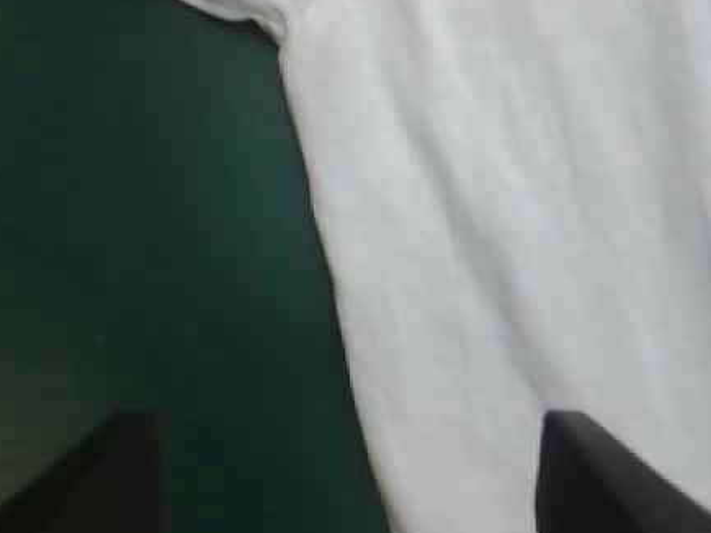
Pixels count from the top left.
1. Depth estimate for the surface at [345, 456], please. [inches] Round it. Format: JSON
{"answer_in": 10}
2. Between the surface at [31, 335] and the surface at [193, 403], what's the distance? [inches] Round it. Format: JSON
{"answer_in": 2}
3. Give me the depth of the surface at [87, 98]. [inches] Round it. Format: JSON
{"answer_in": 10}
4. How far does the surface at [373, 28] lie from the point of view of this shot? [inches] Round it. Format: JSON
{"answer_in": 10}
5. What's the camera's distance to the surface at [651, 437]? [inches] Round it. Format: JSON
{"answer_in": 10}
6. what depth is the surface at [193, 403] at
[inches] Round it. Format: JSON
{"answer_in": 10}
